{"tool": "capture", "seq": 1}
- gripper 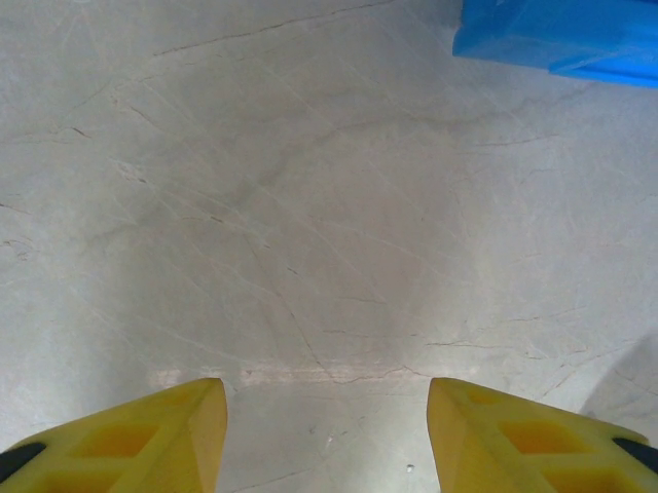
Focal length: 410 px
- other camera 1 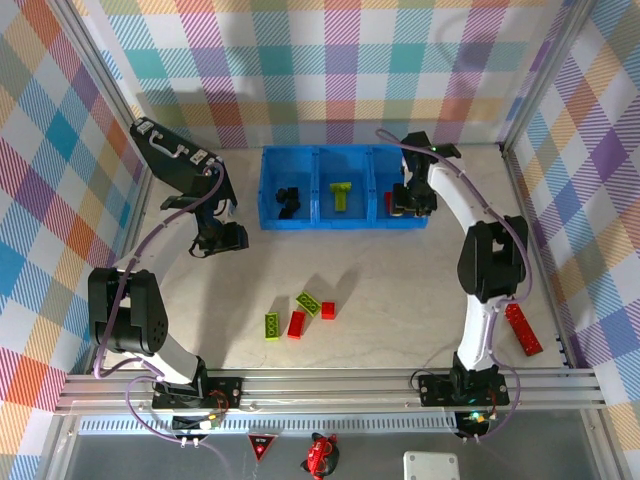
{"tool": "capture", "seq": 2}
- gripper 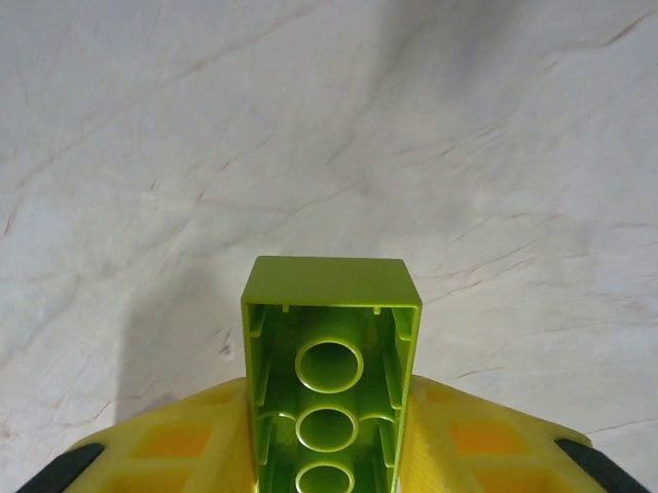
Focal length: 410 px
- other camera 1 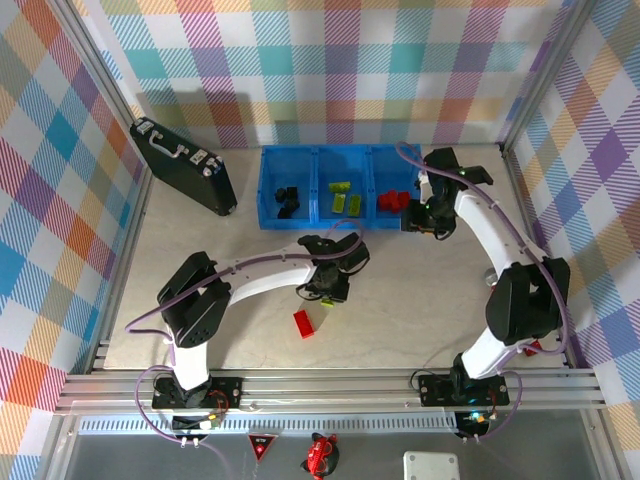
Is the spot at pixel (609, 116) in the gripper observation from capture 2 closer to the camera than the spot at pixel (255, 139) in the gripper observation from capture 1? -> Yes.
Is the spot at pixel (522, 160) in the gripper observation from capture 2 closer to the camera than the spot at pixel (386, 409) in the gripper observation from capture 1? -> Yes.
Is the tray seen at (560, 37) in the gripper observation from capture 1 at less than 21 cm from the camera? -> Yes.
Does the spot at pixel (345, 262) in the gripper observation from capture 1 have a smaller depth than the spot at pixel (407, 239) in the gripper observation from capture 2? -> No.
